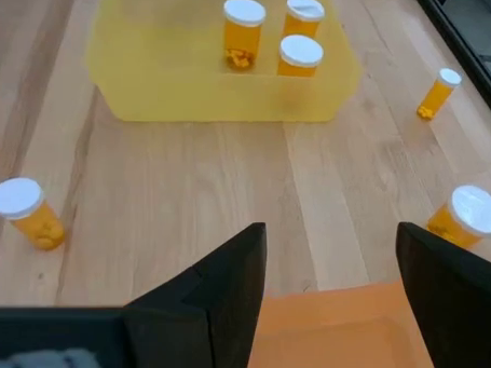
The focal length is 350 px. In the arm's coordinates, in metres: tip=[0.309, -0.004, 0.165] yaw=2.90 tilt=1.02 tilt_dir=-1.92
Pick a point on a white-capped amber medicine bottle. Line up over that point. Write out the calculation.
White-capped amber medicine bottle: pixel (16, 196)
Spot straight below the gripper: (268, 350)
Error right in the picture ≈ -0.168 m
Error up in the picture ≈ 0.068 m
Picture right, in the arm's axes = (cos(yaw), sin(yaw)) = (cos(2.90), sin(2.90)) = (-0.971, 0.239)
Picture up, in the arm's axes = (-sin(yaw), cos(yaw)) = (-0.239, -0.971)
Move = error right × picture right + error up × picture up = -0.168 × (-0.971, 0.239) + 0.068 × (-0.239, -0.971) = (0.147, -0.106) m
New position = tip + move = (0.309, -0.004) + (0.147, -0.106) = (0.456, -0.110) m
Length of the move = √(0.147² + (-0.106)²) = 0.181 m
Lined up already (within 0.02 m)? 0.181 ≥ 0.02, so no
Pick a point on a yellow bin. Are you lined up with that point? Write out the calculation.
Yellow bin: pixel (164, 78)
Spot straight below the gripper: (268, 350)
Error right in the picture ≈ -0.108 m
Error up in the picture ≈ 0.197 m
Picture right, in the arm's axes = (cos(yaw), sin(yaw)) = (cos(2.90), sin(2.90)) = (-0.971, 0.239)
Picture up, in the arm's axes = (-sin(yaw), cos(yaw)) = (-0.239, -0.971)
Move = error right × picture right + error up × picture up = -0.108 × (-0.971, 0.239) + 0.197 × (-0.239, -0.971) = (0.058, -0.217) m
New position = tip + move = (0.309, -0.004) + (0.058, -0.217) = (0.367, -0.221) m
Length of the move = √(0.058² + (-0.217)²) = 0.225 m
Lined up (within 0.02 m)? 0.225 ≥ 0.02, so no
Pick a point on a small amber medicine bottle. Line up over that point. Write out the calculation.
Small amber medicine bottle: pixel (303, 7)
Spot straight below the gripper: (268, 350)
Error right in the picture ≈ 0.014 m
Error up in the picture ≈ 0.348 m
Picture right, in the arm's axes = (cos(yaw), sin(yaw)) = (cos(2.90), sin(2.90)) = (-0.971, 0.239)
Picture up, in the arm's axes = (-sin(yaw), cos(yaw)) = (-0.239, -0.971)
Move = error right × picture right + error up × picture up = 0.014 × (-0.971, 0.239) + 0.348 × (-0.239, -0.971) = (-0.097, -0.335) m
New position = tip + move = (0.309, -0.004) + (-0.097, -0.335) = (0.212, -0.339) m
Length of the move = √((-0.097)² + (-0.335)²) = 0.349 m
Lined up already (within 0.02 m)? 0.349 ≥ 0.02, so no
